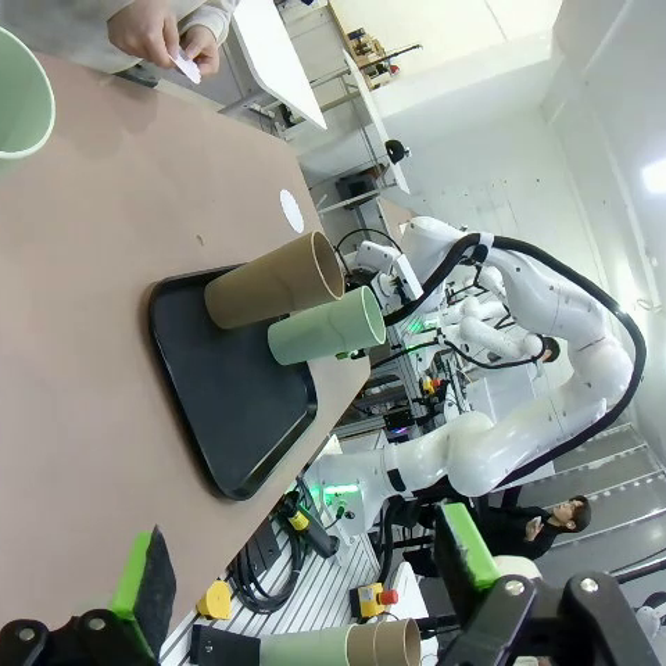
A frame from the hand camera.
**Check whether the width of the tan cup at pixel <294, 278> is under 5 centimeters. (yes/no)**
No

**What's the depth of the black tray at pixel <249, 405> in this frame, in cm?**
64.2 centimeters

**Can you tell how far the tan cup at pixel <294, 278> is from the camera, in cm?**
55.2 centimeters

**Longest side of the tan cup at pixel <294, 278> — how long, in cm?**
17.1 centimeters

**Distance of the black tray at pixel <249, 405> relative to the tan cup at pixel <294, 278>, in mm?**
188 millimeters

